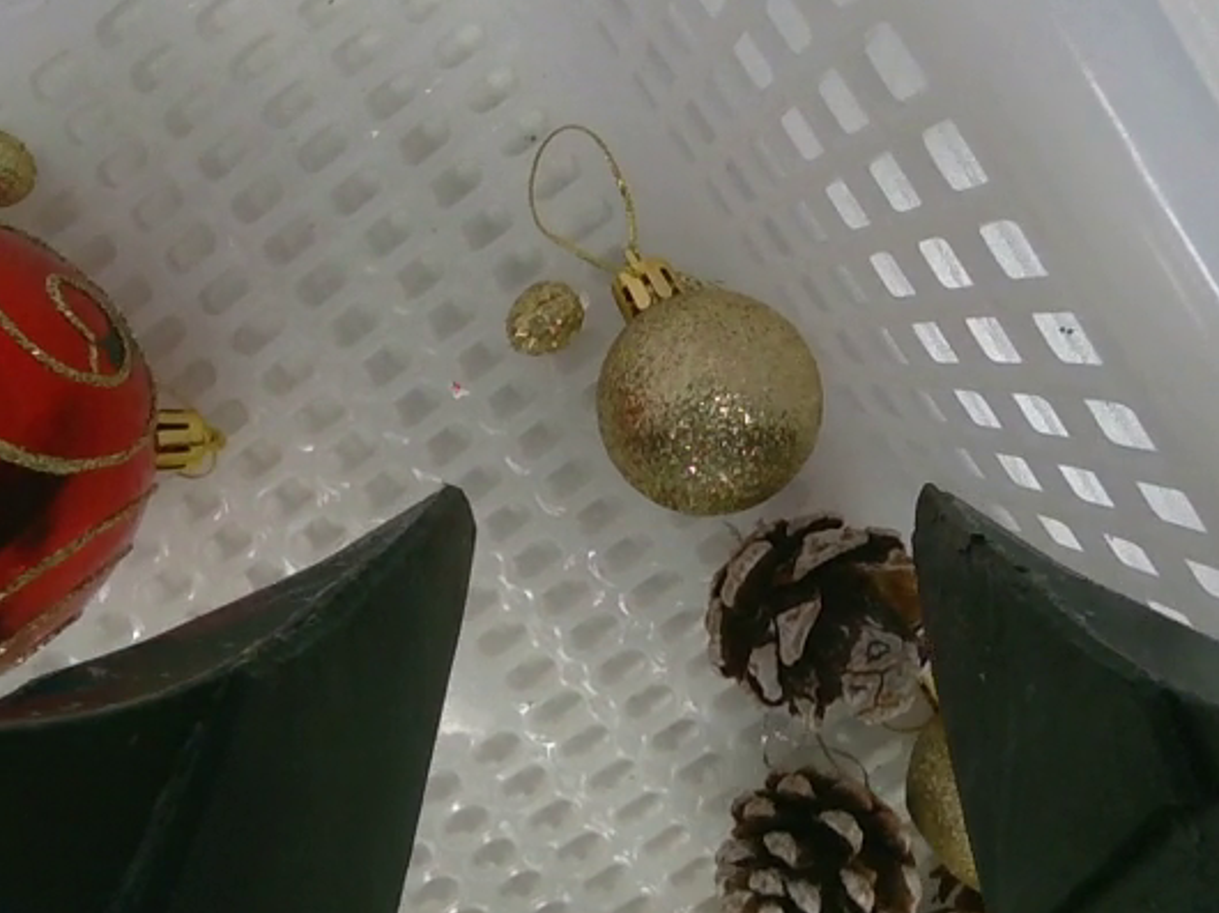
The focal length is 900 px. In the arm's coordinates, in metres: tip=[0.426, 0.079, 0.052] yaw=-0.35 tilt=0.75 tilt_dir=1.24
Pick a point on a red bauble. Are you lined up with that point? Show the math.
Red bauble: pixel (35, 576)
Going straight down, the gripper lands at: (699, 470)
Gap right in the picture ≈ -0.096 m
Gap up in the picture ≈ -0.005 m
Picture right, in the arm's axes = (cos(yaw), sin(yaw)) = (cos(-0.35), sin(-0.35)) = (0.939, -0.343)
Picture up, in the arm's axes = (-sin(yaw), cos(yaw)) = (0.343, 0.939)
Move = gap right * picture right + gap up * picture up = -0.096 * (0.939, -0.343) + (-0.005) * (0.343, 0.939) = (-0.092, 0.028) m
Goal = tip + move = (0.426, 0.079) + (-0.092, 0.028) = (0.334, 0.107) m
Distance to move = sqrt((-0.092)^2 + 0.028^2) = 0.096 m
Lined up (within 0.02 m)? 0.096 >= 0.02, so no
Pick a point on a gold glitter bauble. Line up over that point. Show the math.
Gold glitter bauble: pixel (546, 318)
Going straight down, the gripper lands at: (699, 470)
Gap right in the picture ≈ -0.029 m
Gap up in the picture ≈ 0.031 m
Picture right, in the arm's axes = (cos(yaw), sin(yaw)) = (cos(-0.35), sin(-0.35)) = (0.939, -0.343)
Picture up, in the arm's axes = (-sin(yaw), cos(yaw)) = (0.343, 0.939)
Move = gap right * picture right + gap up * picture up = -0.029 * (0.939, -0.343) + 0.031 * (0.343, 0.939) = (-0.017, 0.039) m
Goal = tip + move = (0.426, 0.079) + (-0.017, 0.039) = (0.409, 0.118) m
Distance to move = sqrt((-0.017)^2 + 0.039^2) = 0.043 m
Lined up before moving (within 0.02 m)? 0.043 >= 0.02, so no
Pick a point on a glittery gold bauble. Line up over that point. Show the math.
Glittery gold bauble: pixel (10, 173)
Going straight down, the gripper lands at: (699, 470)
Gap right in the picture ≈ -0.127 m
Gap up in the picture ≈ 0.057 m
Picture right, in the arm's axes = (cos(yaw), sin(yaw)) = (cos(-0.35), sin(-0.35)) = (0.939, -0.343)
Picture up, in the arm's axes = (-sin(yaw), cos(yaw)) = (0.343, 0.939)
Move = gap right * picture right + gap up * picture up = -0.127 * (0.939, -0.343) + 0.057 * (0.343, 0.939) = (-0.100, 0.097) m
Goal = tip + move = (0.426, 0.079) + (-0.100, 0.097) = (0.326, 0.176) m
Distance to move = sqrt((-0.100)^2 + 0.097^2) = 0.139 m
Lined up before moving (within 0.02 m)? 0.139 >= 0.02, so no
